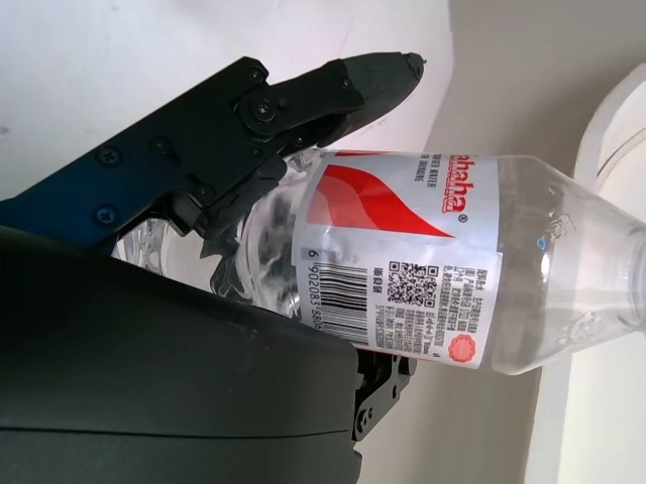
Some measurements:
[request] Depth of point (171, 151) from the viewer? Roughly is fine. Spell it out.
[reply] eight centimetres
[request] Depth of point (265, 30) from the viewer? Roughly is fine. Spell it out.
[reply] thirty centimetres
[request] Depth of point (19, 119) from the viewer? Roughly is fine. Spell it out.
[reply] seventeen centimetres
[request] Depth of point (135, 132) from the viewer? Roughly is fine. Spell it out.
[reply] seven centimetres
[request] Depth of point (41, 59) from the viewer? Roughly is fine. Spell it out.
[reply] eighteen centimetres
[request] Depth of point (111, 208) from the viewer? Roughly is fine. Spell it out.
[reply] seven centimetres
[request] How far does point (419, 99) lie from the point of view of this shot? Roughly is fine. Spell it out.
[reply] sixty-seven centimetres
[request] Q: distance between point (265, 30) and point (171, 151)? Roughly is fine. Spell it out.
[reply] twenty-seven centimetres
